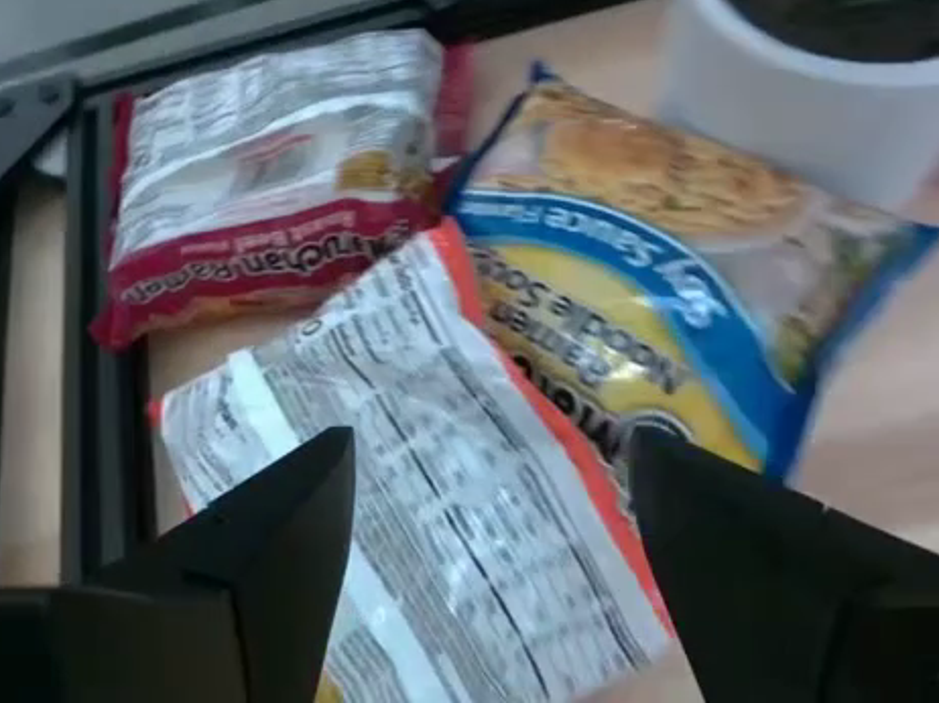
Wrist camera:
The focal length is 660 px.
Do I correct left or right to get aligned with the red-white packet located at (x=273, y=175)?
Left.
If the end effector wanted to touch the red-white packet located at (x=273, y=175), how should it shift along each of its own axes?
Left 0.058 m, up 0.035 m, forward 0.106 m.
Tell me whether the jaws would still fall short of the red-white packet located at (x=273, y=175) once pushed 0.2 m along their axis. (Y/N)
N
